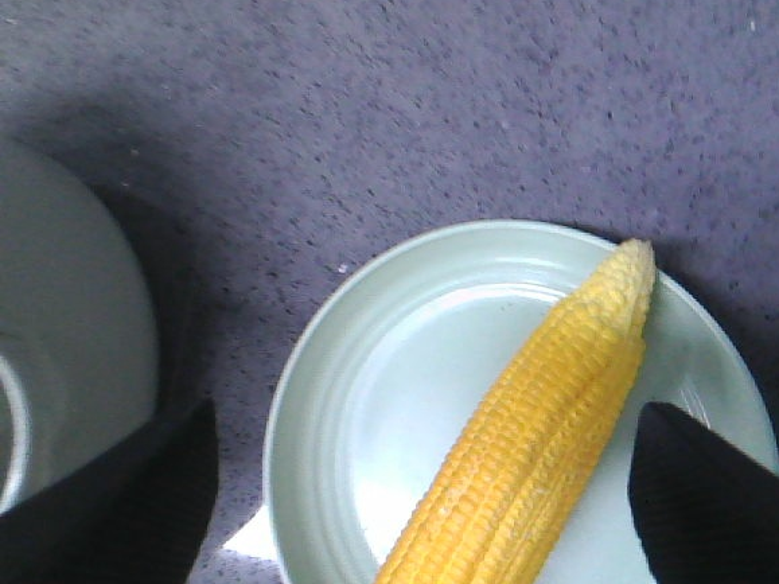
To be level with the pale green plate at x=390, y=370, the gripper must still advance 159mm.
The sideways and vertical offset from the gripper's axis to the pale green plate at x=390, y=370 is 16mm left and 70mm down.
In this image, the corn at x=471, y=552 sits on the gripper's right.
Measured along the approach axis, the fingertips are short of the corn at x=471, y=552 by 64mm.
